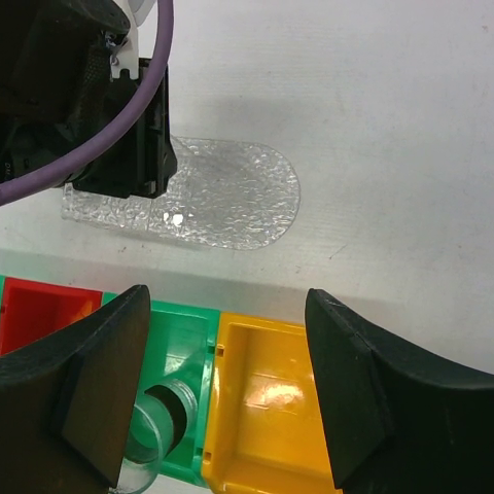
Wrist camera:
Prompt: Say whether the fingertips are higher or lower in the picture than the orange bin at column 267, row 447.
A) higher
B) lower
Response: A)

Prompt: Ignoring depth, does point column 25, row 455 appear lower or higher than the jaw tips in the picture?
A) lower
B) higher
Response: A)

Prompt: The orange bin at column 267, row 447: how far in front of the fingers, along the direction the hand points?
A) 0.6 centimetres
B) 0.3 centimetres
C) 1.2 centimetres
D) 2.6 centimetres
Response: D)

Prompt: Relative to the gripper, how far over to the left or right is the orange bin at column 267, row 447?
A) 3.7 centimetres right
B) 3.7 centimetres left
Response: A)

